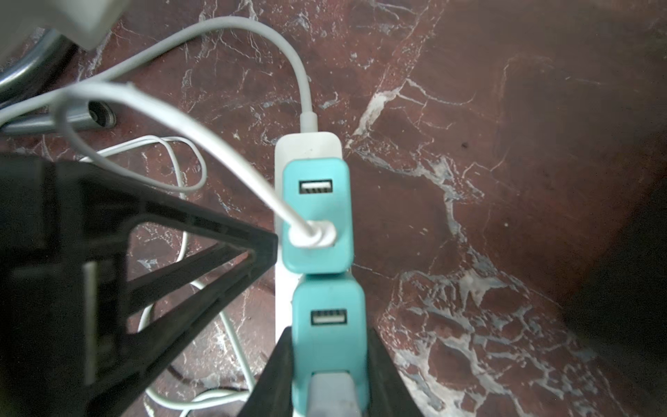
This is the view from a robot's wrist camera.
distance, fingertips to the white power strip at (307,144) (cm)	9.5
